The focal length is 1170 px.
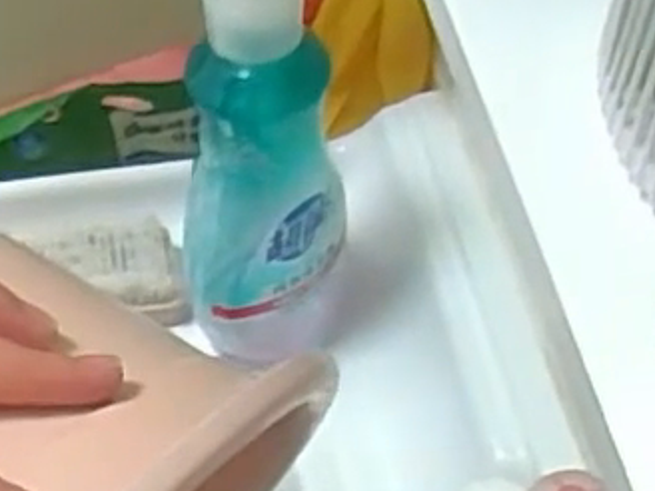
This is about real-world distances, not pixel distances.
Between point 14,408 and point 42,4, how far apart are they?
28.20 inches

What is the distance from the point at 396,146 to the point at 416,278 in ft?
0.277

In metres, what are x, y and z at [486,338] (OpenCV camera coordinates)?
(0.085, 0.052, 0.660)

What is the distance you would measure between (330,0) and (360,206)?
13.9cm

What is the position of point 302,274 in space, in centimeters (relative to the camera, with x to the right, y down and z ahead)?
(-1.5, 1.6, 64.0)

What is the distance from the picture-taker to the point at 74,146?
2.652 ft

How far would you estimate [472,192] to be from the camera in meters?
0.687

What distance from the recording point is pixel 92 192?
2.383 feet

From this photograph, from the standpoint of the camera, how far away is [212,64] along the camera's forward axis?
540 mm

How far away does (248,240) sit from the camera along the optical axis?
0.609 m

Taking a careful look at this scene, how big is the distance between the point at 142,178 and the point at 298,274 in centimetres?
14.9

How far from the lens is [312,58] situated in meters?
0.560

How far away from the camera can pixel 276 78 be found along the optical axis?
21.92 inches

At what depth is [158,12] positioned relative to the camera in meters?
0.992

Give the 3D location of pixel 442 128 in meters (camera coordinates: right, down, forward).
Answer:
(0.065, -0.068, 0.712)

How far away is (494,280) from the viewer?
2.199 feet
